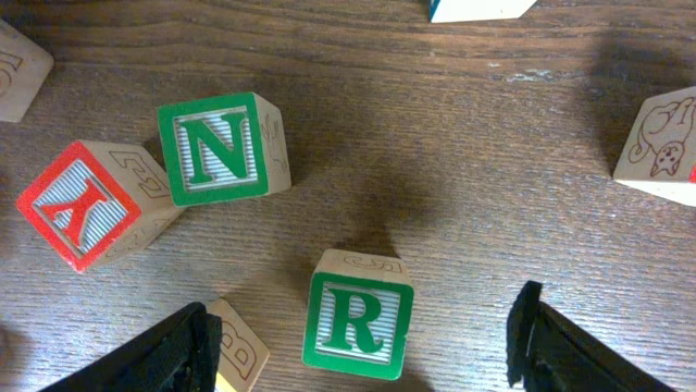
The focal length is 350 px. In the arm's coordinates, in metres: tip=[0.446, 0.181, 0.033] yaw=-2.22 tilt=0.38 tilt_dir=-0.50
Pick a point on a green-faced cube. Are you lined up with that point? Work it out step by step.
Green-faced cube: at (221, 131)
Where the gripper would land: (346, 311)
Gap right in the picture ≈ -0.036 m
Gap up in the picture ≈ 0.053 m
Picture right, in the arm's axes = (cos(yaw), sin(yaw)) = (cos(-2.22), sin(-2.22)) = (-0.605, -0.797)
Picture up, in the arm's axes = (-sin(yaw), cos(yaw)) = (0.797, -0.605)
Move = gap right × picture right + gap up × picture up = -0.036 × (-0.605, -0.797) + 0.053 × (0.797, -0.605) = (0.064, -0.003) m
New position = tip + move = (0.446, 0.181) + (0.064, -0.003) = (0.510, 0.178) m
Distance to move = √(0.064² + (-0.003)²) = 0.064 m
Lined up (within 0.02 m)? 0.064 ≥ 0.02, so no
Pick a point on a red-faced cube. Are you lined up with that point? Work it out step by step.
Red-faced cube: at (95, 203)
Where the gripper would land: (346, 311)
Gap right in the picture ≈ -0.077 m
Gap up in the picture ≈ 0.032 m
Picture right, in the arm's axes = (cos(yaw), sin(yaw)) = (cos(-2.22), sin(-2.22)) = (-0.605, -0.797)
Picture up, in the arm's axes = (-sin(yaw), cos(yaw)) = (0.797, -0.605)
Move = gap right × picture right + gap up × picture up = -0.077 × (-0.605, -0.797) + 0.032 × (0.797, -0.605) = (0.072, 0.042) m
New position = tip + move = (0.446, 0.181) + (0.072, 0.042) = (0.518, 0.223) m
Distance to move = √(0.072² + 0.042²) = 0.083 m
Lined up (within 0.02 m)? 0.083 ≥ 0.02, so no
